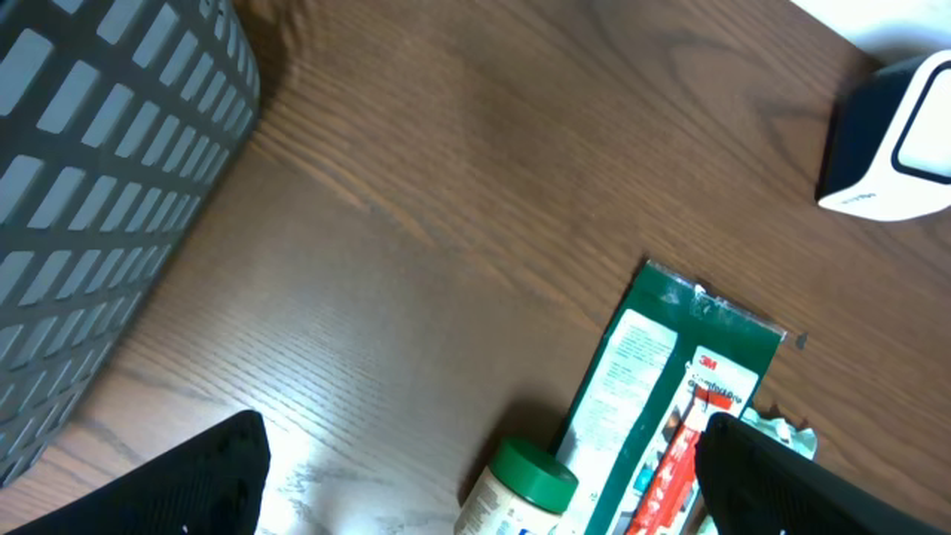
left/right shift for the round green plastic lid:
right: 3.5 centimeters
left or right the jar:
right
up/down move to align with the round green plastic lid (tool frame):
down: 20.6 centimeters
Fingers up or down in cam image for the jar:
down
